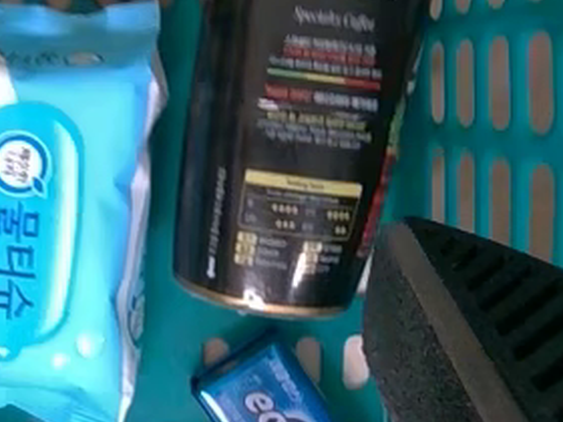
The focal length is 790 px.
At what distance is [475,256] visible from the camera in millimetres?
111

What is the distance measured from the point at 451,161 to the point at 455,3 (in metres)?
0.049

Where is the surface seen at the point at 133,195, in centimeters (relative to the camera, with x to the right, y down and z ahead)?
(-4.8, -0.5, 25.0)

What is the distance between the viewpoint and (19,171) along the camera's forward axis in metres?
0.235

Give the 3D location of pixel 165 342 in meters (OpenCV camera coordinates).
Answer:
(-0.045, 0.050, 0.301)

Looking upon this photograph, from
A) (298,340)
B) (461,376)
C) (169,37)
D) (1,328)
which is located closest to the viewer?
(461,376)

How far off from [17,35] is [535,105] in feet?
0.518

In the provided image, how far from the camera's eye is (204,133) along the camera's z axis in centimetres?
23.6

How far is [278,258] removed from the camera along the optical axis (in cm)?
23.6

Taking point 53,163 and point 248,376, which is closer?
point 53,163

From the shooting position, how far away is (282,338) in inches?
11.57

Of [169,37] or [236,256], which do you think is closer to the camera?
[236,256]

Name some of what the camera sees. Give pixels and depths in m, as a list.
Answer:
- bottle (306, 87): 0.227 m
- flat rectangular wipes pack (25, 232): 0.238 m

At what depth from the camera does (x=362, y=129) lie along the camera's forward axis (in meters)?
0.233

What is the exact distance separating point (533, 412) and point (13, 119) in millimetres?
189

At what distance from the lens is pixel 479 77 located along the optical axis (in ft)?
0.788

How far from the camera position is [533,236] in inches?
8.53

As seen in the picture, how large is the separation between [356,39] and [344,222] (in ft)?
0.174
